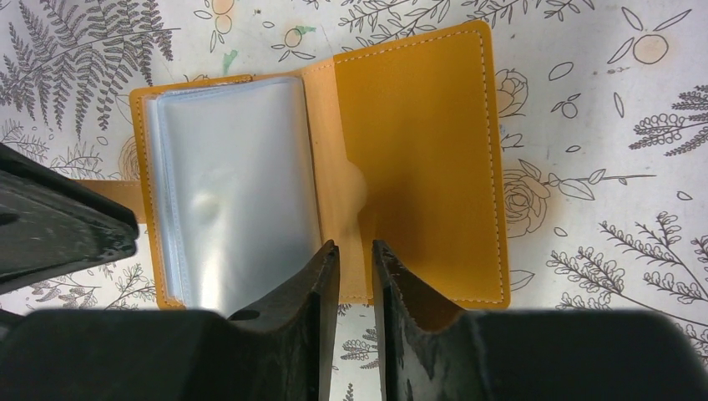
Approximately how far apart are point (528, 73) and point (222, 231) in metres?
0.128

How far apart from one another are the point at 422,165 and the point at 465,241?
33 millimetres

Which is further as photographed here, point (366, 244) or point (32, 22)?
point (32, 22)

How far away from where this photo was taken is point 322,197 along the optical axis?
6.01 inches

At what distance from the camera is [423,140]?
0.443 ft

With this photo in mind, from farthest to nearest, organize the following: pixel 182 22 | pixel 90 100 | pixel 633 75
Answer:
pixel 90 100, pixel 182 22, pixel 633 75

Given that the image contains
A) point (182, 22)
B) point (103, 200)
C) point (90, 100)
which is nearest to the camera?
point (103, 200)

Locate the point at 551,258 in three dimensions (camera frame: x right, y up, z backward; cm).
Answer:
(7.1, -2.0, -13.2)

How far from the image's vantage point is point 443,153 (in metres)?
0.134

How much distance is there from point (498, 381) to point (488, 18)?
0.441 ft

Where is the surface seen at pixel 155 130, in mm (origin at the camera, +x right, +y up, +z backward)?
(-80, 29, -141)

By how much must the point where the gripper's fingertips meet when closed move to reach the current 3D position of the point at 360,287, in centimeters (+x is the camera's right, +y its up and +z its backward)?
(0.2, -1.7, -0.6)

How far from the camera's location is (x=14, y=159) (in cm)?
12.4

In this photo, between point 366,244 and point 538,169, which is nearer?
point 538,169

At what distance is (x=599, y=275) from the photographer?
127mm

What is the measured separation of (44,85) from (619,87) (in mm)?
300

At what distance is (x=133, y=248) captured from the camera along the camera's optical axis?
0.443 feet

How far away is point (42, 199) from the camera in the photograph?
116mm

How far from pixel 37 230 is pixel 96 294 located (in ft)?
0.432

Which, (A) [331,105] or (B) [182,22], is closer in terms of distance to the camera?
(A) [331,105]

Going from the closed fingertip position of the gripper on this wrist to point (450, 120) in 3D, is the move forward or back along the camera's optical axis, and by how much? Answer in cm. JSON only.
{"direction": "back", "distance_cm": 1.8}

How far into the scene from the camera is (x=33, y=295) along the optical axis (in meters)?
0.250

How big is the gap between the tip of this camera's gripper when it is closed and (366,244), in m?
0.005

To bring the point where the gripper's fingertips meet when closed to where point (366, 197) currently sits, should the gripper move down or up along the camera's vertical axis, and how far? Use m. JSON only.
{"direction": "up", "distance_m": 0.021}

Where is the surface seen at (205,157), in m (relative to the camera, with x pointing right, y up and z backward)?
(-0.059, 0.018, -0.139)

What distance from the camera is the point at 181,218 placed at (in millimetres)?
141

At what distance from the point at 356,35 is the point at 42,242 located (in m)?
0.136
